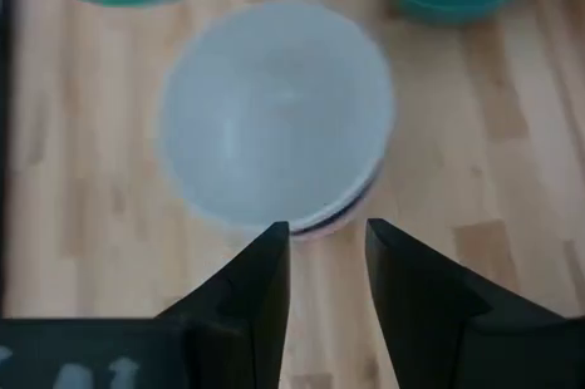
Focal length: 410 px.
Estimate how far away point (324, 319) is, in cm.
38.3
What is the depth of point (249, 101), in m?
0.281
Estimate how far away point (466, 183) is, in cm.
38.5
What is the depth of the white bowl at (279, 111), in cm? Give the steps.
Real size ≈ 14.6 cm
Opposite edges: (241, 227), (311, 4)
Size in pixels = √((311 − 241)² + (227 − 4)²) = 234 px
Distance from the camera = focal length × real size ÷ size in pixels = 410 × 14.6 ÷ 234 = 25.6 cm
